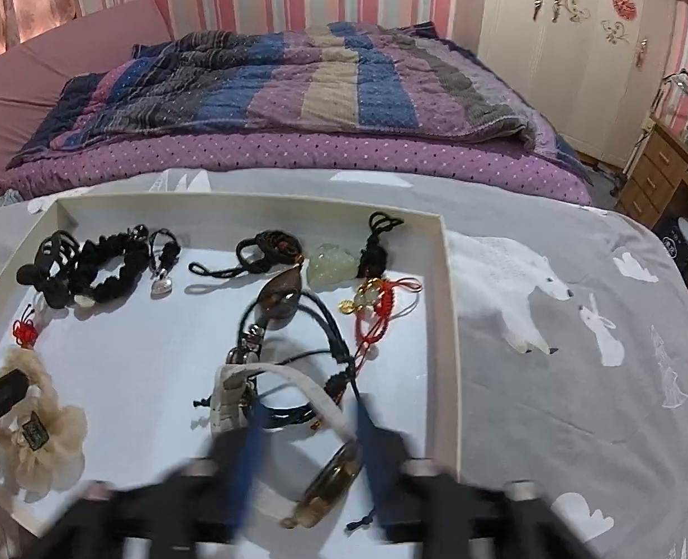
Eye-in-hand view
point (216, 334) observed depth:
19.2 cm
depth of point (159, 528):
4.7 cm
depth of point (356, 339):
19.6 cm
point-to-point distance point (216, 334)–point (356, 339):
8.3 cm
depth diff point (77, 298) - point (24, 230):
-5.8 cm
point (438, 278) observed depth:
20.6 cm
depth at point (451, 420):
14.3 cm
